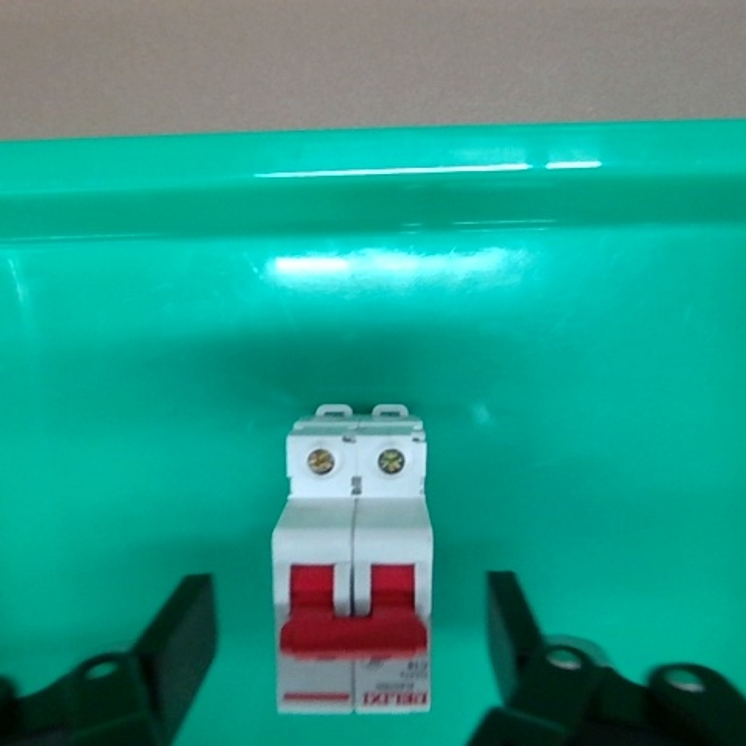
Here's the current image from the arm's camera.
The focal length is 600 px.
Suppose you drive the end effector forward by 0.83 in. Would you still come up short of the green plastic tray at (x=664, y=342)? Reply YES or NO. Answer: YES
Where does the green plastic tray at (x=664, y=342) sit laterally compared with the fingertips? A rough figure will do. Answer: 10 cm right
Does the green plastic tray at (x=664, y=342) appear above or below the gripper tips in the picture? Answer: above
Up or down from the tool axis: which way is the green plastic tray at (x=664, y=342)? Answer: up
